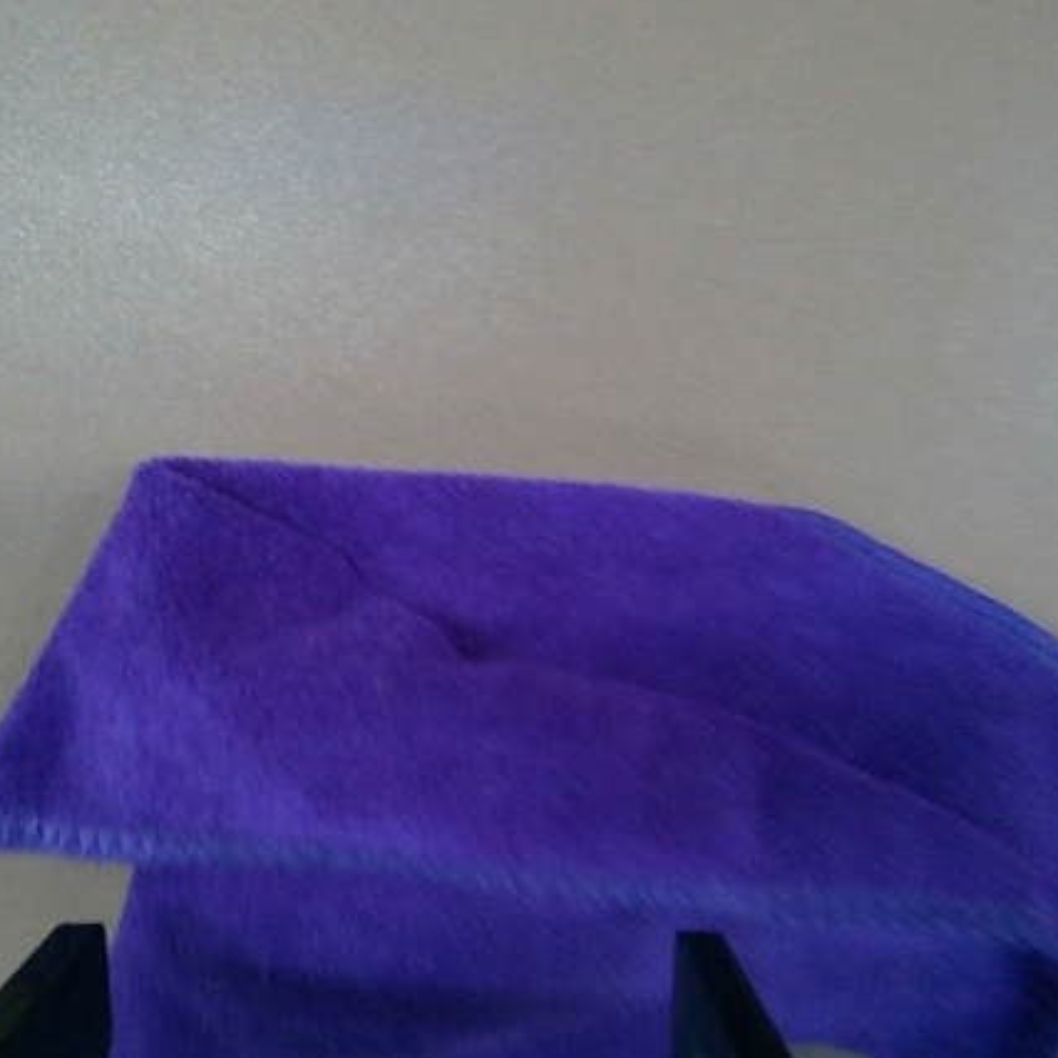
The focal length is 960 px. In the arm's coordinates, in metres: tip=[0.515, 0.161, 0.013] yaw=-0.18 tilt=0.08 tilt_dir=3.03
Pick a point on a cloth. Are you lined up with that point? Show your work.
Cloth: at (607, 795)
Going straight down, the gripper lands at: (411, 908)
Gap right in the picture ~ 0.034 m
Gap up in the picture ~ 0.030 m
Picture right, in the arm's axes = (cos(yaw), sin(yaw)) = (cos(-0.18), sin(-0.18)) = (0.984, -0.179)
Picture up, in the arm's axes = (-sin(yaw), cos(yaw)) = (0.179, 0.984)
Move = gap right * picture right + gap up * picture up = 0.034 * (0.984, -0.179) + 0.030 * (0.179, 0.984) = (0.039, 0.023) m
New position = tip + move = (0.515, 0.161) + (0.039, 0.023) = (0.554, 0.184) m
Length of the move = sqrt(0.039**2 + 0.023**2) = 0.045 m
Lined up (within 0.02 m)? 0.045 >= 0.02, so no
